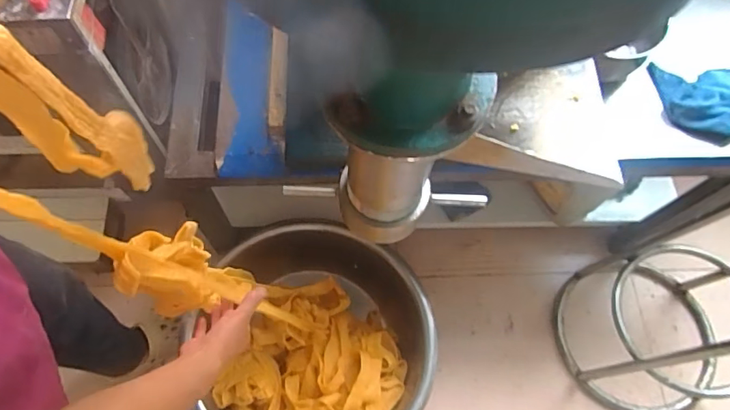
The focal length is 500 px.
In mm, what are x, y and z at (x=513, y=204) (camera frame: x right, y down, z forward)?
(349, -1, 1217)

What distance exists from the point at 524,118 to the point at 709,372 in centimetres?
112.5

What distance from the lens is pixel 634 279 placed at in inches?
52.43

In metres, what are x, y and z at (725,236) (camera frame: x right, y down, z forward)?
(0.739, 0.066, 1.094)

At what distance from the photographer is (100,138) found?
35.1 centimetres

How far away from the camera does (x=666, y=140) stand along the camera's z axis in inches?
35.08

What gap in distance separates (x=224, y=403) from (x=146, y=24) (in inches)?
33.76

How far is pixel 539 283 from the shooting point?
1302 mm

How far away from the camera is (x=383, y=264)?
1169 millimetres

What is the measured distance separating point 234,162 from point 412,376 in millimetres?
700

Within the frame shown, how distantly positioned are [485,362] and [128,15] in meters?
1.153

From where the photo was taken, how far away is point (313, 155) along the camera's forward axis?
817mm

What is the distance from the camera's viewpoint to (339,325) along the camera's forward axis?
113.3cm

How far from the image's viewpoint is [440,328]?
1259 mm

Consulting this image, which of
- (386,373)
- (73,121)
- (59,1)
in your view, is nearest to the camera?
(73,121)

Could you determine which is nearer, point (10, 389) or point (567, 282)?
point (10, 389)

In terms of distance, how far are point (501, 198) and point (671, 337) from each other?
0.544 meters

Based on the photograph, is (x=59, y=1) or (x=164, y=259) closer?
(x=164, y=259)

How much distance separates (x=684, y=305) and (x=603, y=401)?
1.079 ft

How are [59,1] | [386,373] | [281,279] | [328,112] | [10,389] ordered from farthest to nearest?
[281,279]
[386,373]
[59,1]
[10,389]
[328,112]

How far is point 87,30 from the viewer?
0.740 metres

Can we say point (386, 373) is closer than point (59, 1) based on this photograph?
No

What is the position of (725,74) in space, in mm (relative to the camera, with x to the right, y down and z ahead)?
(613, -224, 912)
